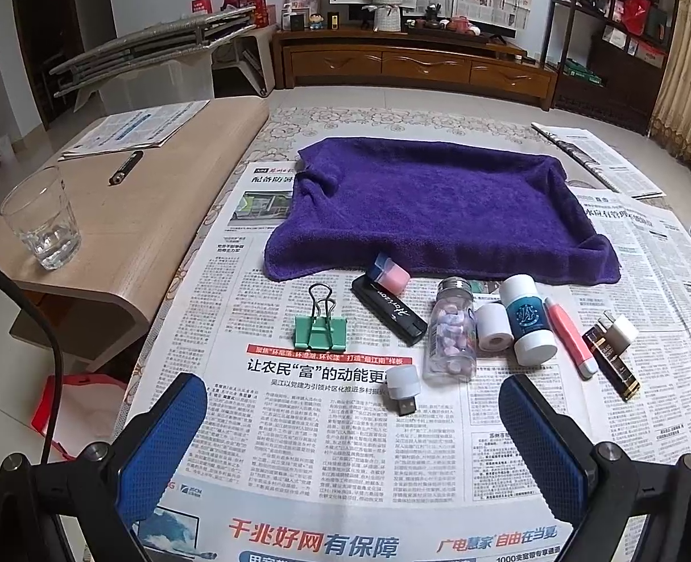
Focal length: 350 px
In camera coordinates, the spot at pixel (x=390, y=105) has a depth of 174.8 centimetres.
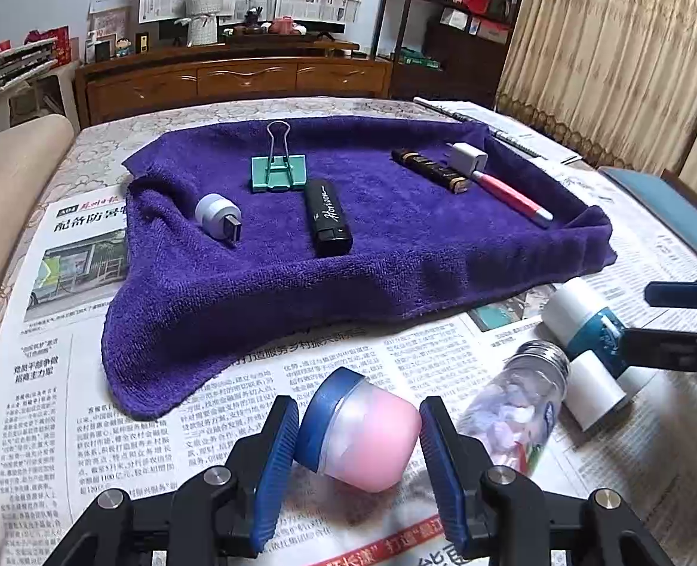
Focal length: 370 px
In camera coordinates, the spot at pixel (x=116, y=143) has a depth of 34.1 centimetres.
